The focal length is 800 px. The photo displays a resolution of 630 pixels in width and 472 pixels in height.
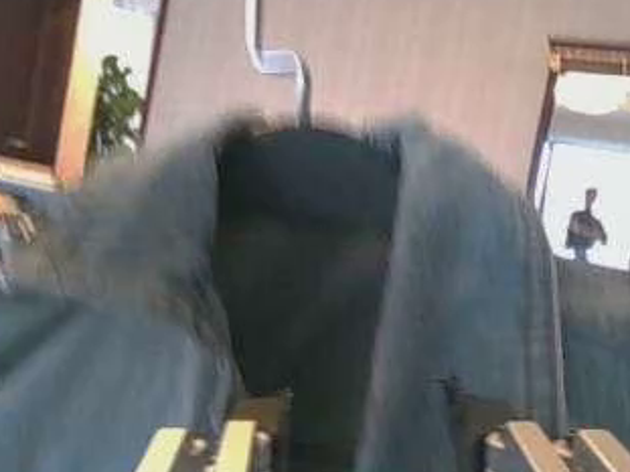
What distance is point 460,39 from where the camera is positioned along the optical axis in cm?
384.1

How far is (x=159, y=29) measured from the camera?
15.588ft

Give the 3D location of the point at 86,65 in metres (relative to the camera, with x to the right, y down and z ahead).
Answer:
(-1.502, -1.120, 5.229)

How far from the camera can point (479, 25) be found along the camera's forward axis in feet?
12.468

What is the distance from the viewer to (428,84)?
392.2 centimetres

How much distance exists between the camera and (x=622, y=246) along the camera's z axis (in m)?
3.438

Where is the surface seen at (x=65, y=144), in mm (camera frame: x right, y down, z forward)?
(-1649, -605, 5280)

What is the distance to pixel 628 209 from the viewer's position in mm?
3426

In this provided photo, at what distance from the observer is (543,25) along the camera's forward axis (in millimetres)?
3644

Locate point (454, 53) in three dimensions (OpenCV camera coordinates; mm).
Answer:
(684, -893, 3858)

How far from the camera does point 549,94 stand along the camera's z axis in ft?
11.788

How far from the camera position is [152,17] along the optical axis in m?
4.816
